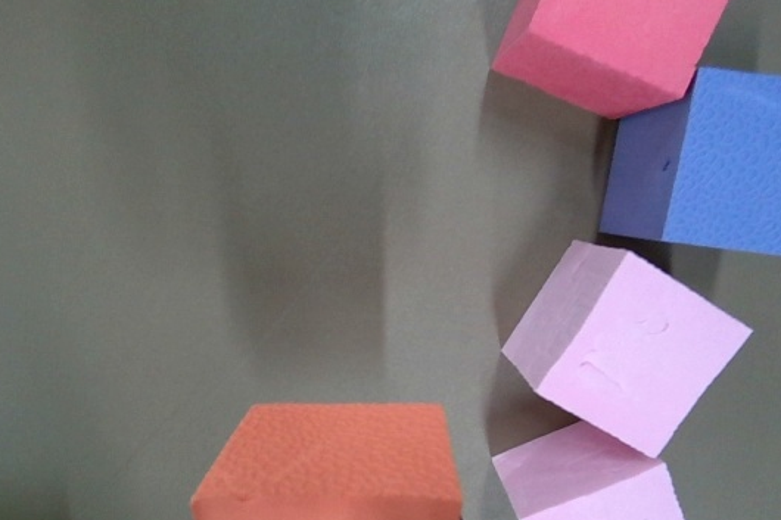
A gripper closing on the pink block at (621, 345) needs an opening of about 78 millimetres.
Of the two, the pink block at (621, 345) and the orange block at (326, 507), the farther is the pink block.
In camera coordinates, the purple block at (594, 503) has a depth of 231 millimetres.
